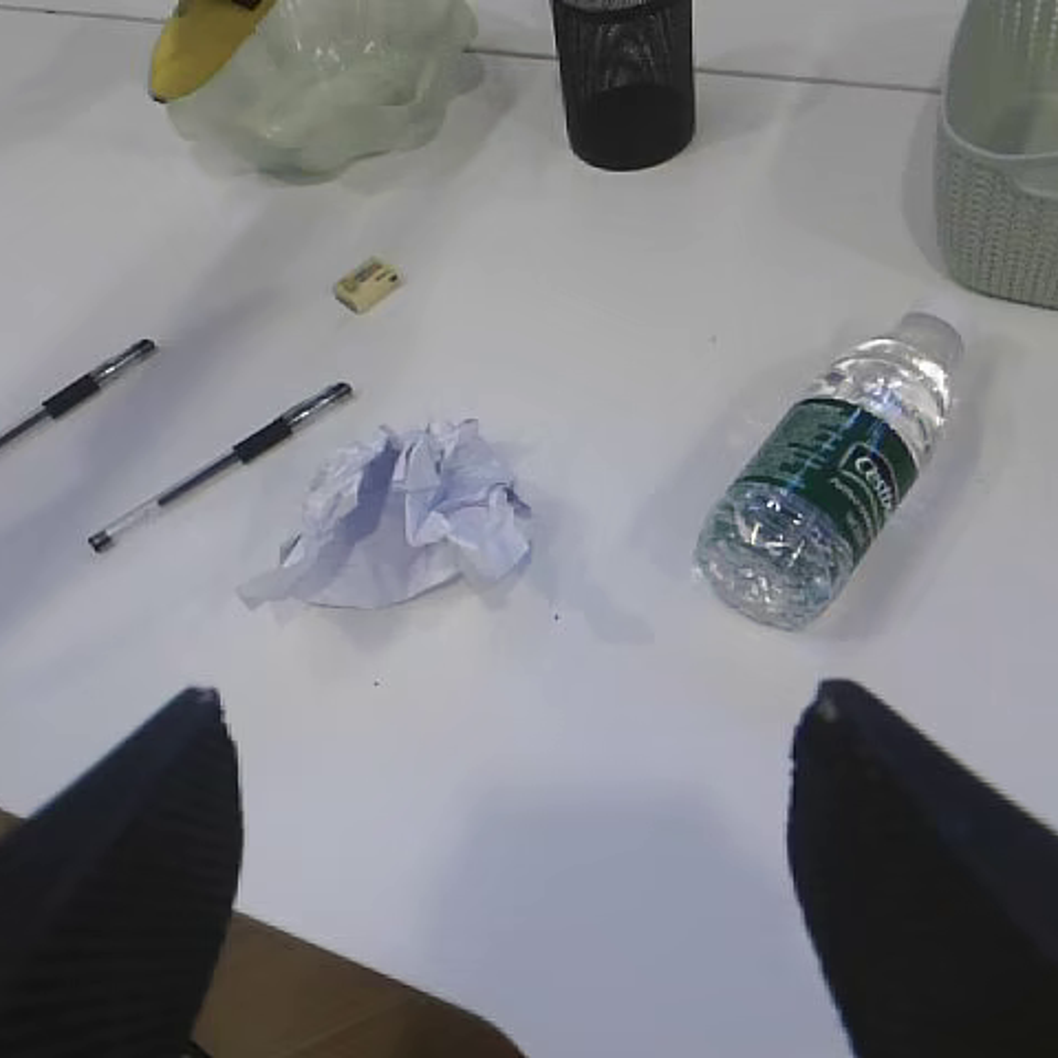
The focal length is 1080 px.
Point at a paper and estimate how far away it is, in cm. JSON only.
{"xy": [408, 512], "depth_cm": 43.4}
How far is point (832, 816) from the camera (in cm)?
10.5
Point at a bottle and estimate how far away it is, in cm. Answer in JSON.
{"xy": [794, 523], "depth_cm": 41.9}
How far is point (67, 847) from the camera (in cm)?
8.4
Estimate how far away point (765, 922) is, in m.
0.385
